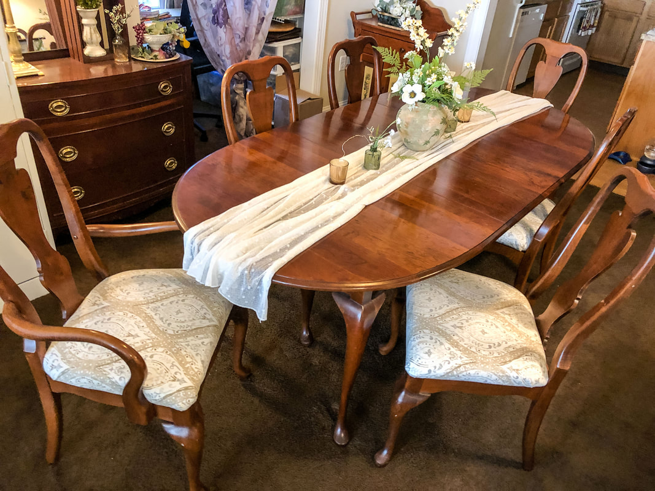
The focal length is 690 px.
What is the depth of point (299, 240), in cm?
254.6
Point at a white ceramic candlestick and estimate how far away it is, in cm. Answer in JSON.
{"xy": [91, 32], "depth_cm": 367.6}
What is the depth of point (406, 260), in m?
2.485
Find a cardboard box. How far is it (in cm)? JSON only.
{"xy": [303, 102], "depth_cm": 480.4}
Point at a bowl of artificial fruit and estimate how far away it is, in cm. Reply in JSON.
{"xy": [158, 40], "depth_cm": 386.1}
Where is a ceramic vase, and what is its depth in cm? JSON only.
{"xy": [422, 125], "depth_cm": 307.9}
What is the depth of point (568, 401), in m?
3.206
